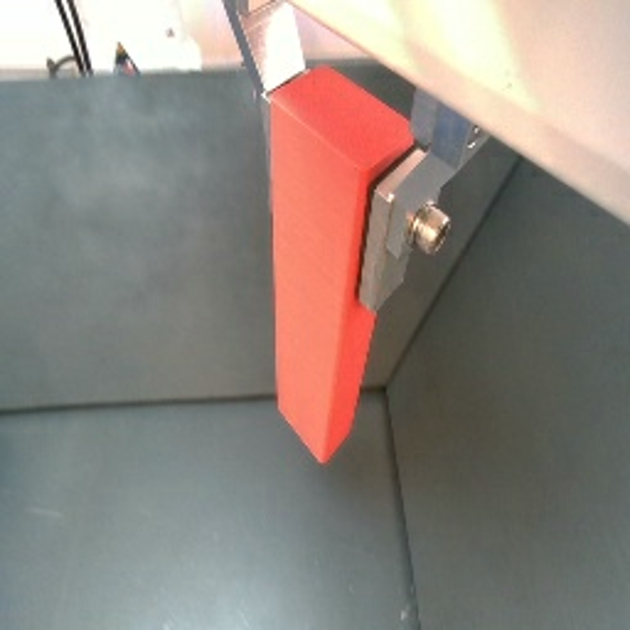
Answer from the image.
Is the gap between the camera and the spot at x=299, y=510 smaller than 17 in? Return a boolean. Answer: True
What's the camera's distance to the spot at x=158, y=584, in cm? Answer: 27.3 cm
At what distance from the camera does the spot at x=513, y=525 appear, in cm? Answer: 23.2 cm
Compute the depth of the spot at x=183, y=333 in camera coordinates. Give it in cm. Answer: 33.0 cm
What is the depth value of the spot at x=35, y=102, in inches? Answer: 11.9 in
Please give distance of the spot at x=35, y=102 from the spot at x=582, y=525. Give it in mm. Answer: 434 mm
